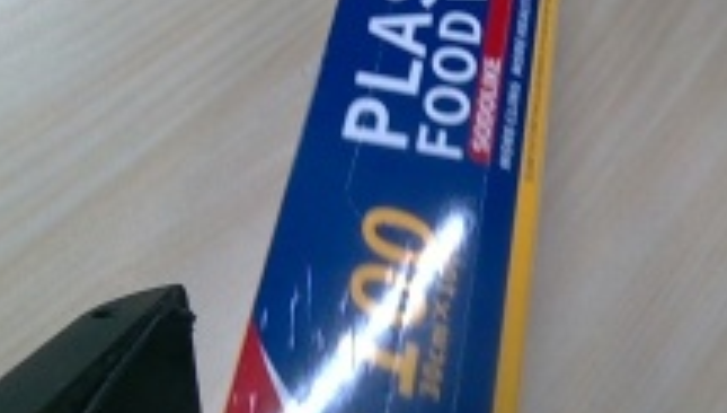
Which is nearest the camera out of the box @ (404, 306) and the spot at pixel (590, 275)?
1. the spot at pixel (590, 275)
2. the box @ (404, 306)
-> 2
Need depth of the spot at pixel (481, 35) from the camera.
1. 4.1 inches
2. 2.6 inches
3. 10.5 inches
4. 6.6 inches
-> 4
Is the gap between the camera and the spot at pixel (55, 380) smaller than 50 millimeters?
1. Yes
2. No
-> 2
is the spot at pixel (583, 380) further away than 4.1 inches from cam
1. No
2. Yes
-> 2
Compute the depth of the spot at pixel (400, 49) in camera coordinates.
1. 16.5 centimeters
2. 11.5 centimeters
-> 1
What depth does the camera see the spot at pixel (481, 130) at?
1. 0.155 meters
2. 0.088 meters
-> 1
